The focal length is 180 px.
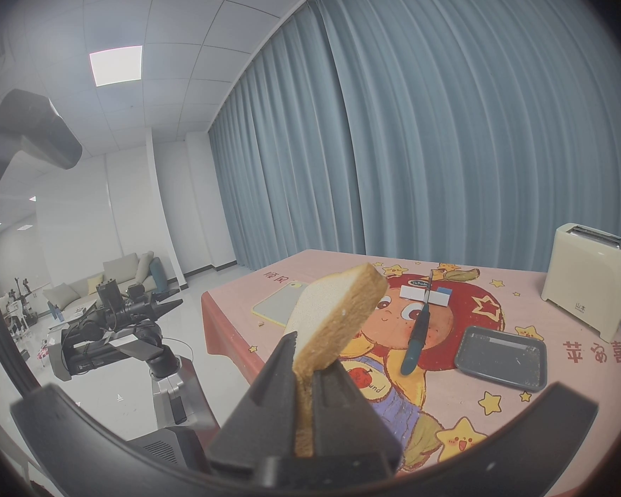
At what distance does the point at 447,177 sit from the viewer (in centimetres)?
77.5

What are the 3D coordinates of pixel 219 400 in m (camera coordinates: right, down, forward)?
(-0.546, 0.936, 0.856)

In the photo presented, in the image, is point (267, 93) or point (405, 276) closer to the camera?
point (405, 276)

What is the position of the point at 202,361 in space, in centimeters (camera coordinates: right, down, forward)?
(-85.2, 91.1, 118.7)

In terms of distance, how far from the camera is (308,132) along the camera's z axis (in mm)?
1341

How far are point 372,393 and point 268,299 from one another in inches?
15.32

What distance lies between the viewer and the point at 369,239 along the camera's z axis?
1.213 m

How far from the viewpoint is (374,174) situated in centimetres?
108.5

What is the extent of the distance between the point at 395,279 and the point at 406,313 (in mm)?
165

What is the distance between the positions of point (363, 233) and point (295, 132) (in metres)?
1.075

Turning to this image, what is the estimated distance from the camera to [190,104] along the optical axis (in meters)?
2.008

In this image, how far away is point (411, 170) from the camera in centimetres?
94.0

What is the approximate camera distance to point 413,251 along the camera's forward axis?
1080mm

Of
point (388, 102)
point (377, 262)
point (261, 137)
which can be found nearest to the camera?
point (377, 262)

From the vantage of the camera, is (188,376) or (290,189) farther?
(290,189)

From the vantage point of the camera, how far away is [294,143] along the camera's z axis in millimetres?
1494

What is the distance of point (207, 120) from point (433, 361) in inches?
162.86

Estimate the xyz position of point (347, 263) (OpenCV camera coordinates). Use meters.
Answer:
(0.141, 0.059, 0.692)

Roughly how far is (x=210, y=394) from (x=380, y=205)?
165.0 cm

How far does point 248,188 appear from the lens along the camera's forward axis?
7.829ft

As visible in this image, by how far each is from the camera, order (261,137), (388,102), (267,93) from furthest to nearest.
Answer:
(261,137) → (267,93) → (388,102)

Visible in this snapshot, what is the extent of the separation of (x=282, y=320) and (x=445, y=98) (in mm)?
1190

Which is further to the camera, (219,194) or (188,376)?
(219,194)
